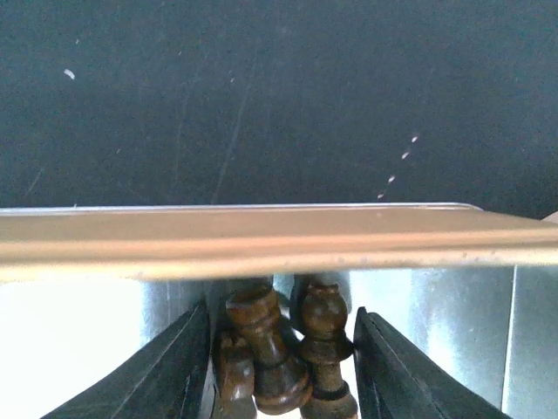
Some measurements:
I need to point straight at the round-topped dark brown chessman at (326, 345). How much left/right, how much up/down? Roughly is fine.
Answer:
right by 12 mm, down by 0 mm
